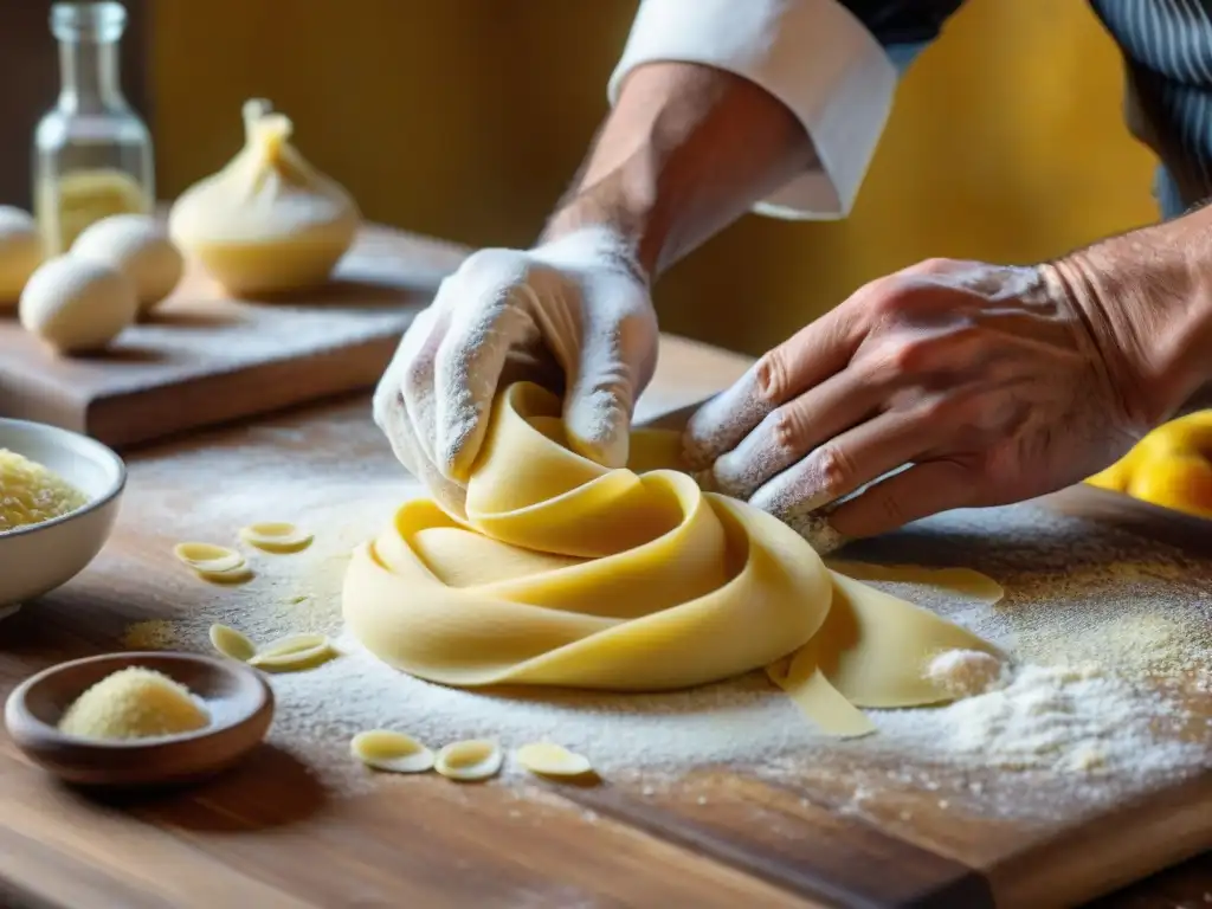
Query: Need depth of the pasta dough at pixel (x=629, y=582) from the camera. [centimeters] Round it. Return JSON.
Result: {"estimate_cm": 88}
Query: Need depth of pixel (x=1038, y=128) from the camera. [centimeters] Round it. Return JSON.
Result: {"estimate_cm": 160}
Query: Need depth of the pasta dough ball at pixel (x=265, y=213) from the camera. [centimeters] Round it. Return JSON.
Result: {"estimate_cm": 122}
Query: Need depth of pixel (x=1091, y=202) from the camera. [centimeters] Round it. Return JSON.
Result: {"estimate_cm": 159}
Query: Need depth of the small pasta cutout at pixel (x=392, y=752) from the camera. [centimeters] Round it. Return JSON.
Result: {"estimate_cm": 82}
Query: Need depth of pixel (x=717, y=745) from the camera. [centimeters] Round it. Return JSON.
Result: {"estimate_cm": 83}
